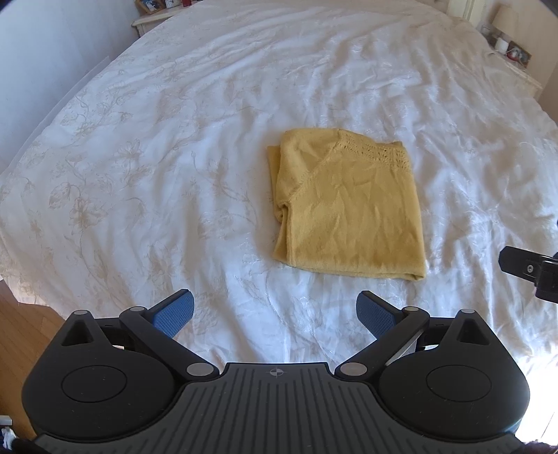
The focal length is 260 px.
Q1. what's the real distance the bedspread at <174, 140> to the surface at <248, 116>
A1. roughly 14.0 cm

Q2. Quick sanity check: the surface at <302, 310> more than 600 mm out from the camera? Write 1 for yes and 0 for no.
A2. 0

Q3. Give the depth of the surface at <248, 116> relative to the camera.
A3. roughly 43.7 cm

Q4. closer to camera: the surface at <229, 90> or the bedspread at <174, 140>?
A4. the bedspread at <174, 140>

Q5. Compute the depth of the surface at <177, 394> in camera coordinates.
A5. roughly 5.1 cm

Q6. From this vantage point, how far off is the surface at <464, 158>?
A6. roughly 38.3 cm

